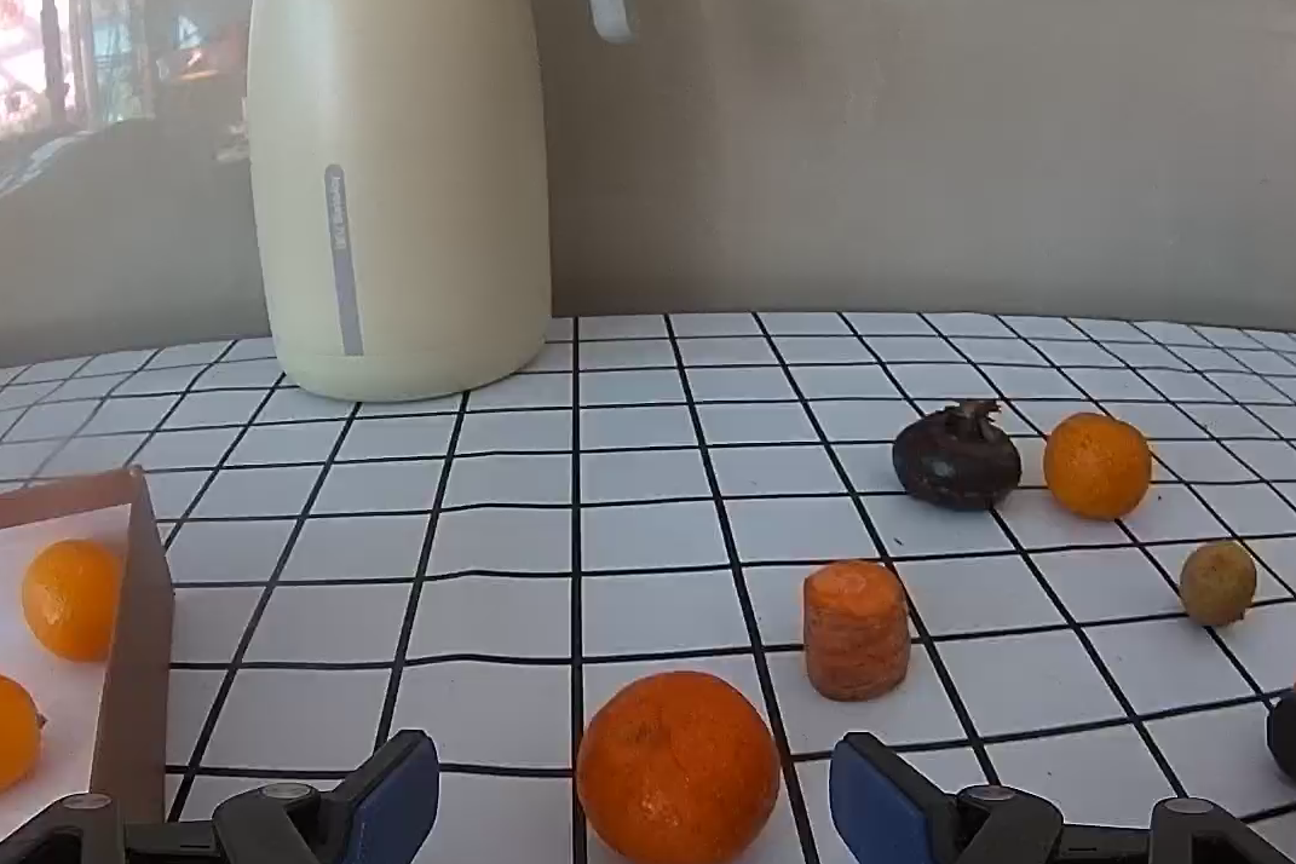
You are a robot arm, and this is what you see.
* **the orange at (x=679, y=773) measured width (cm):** 3.9
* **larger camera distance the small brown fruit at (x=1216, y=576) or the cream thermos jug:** cream thermos jug
